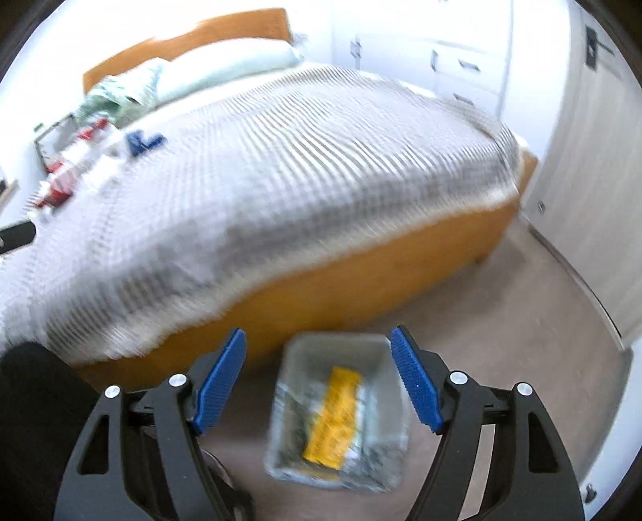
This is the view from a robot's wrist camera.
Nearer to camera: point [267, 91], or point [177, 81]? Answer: point [267, 91]
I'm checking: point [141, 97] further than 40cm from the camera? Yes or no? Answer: yes
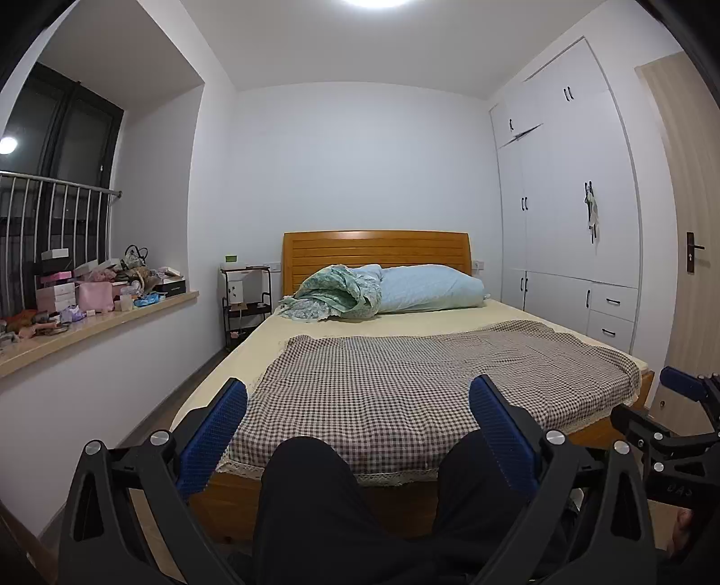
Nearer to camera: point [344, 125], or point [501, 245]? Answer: point [344, 125]
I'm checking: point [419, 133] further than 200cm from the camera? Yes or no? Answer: yes
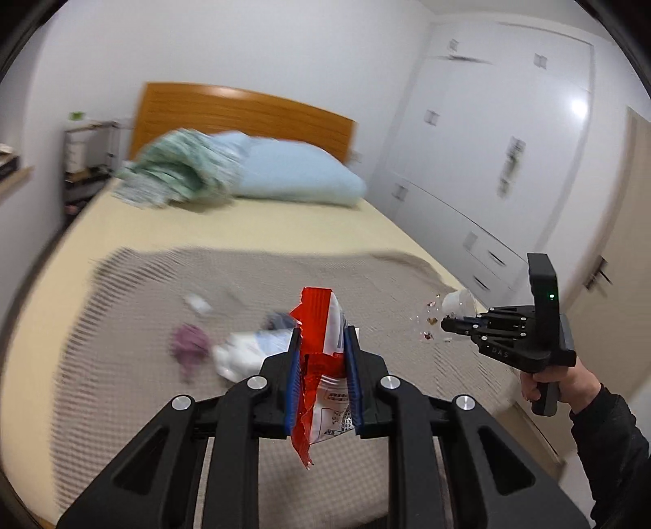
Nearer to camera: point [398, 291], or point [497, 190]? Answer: point [398, 291]
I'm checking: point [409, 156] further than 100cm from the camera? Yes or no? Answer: yes
